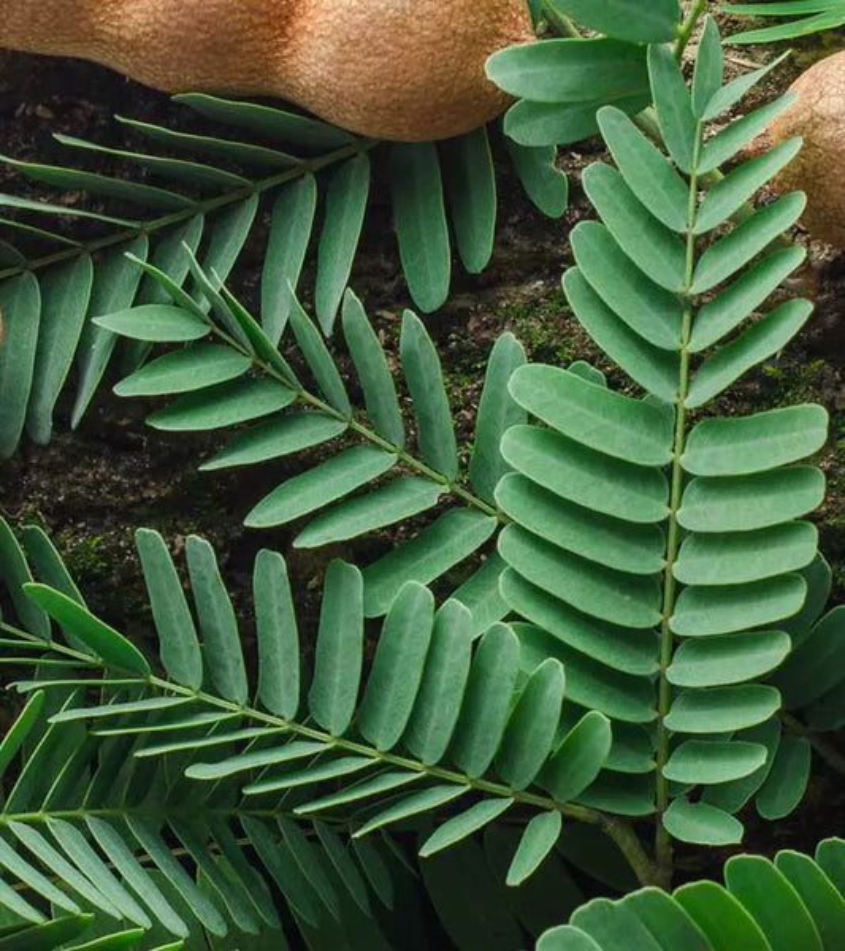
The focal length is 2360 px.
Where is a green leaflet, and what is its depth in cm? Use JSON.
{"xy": [57, 339], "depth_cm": 31.1}
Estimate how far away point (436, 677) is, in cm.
27.9
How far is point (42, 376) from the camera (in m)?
0.310
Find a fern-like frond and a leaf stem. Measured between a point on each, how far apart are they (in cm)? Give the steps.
Fern-like frond: at (668, 477), depth ≈ 28.2 cm
Leaf stem: at (674, 528), depth ≈ 27.6 cm
Gap in the image plane ≈ 0.6 cm
Depth gap = 28.2 - 27.6 = 0.6 cm
Total distance = sqrt(gap in the image plane^2 + depth gap^2) = sqrt(0.6^2 + 0.6^2) = 0.8 cm
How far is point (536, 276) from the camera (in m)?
0.316
